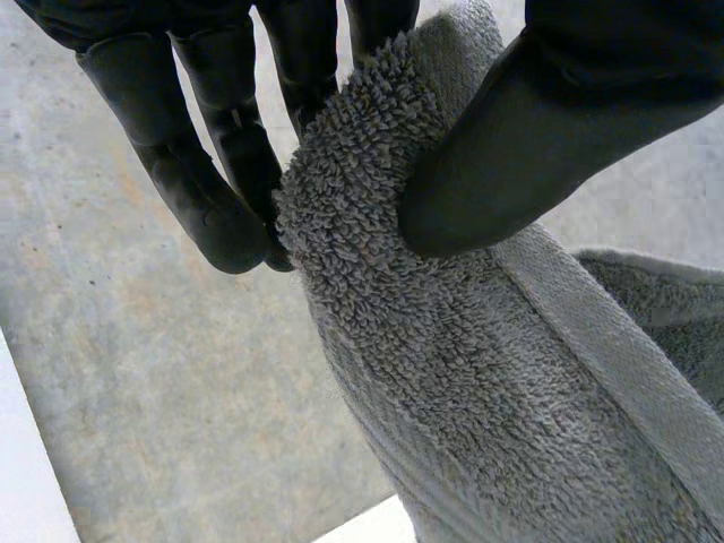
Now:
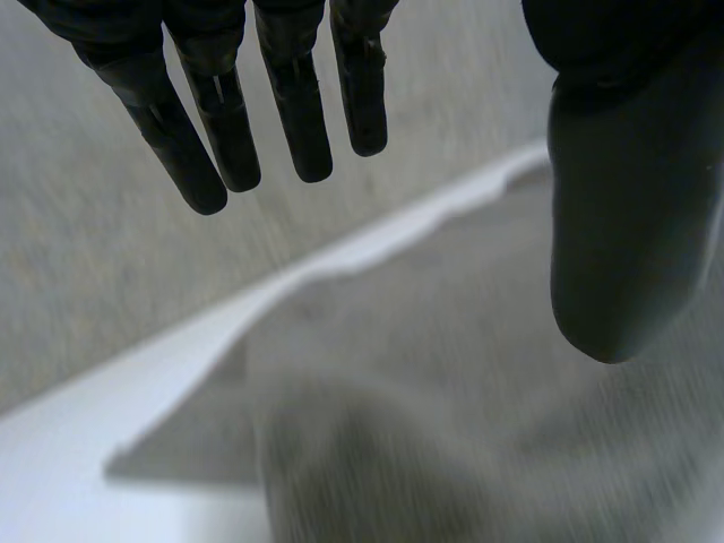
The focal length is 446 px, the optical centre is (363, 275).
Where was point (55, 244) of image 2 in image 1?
[290, 418]
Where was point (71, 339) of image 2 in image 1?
[296, 508]
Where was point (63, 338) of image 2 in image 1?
[290, 507]
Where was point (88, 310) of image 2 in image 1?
[311, 480]
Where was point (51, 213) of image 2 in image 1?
[288, 390]
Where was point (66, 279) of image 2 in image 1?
[295, 450]
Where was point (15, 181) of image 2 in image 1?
[265, 364]
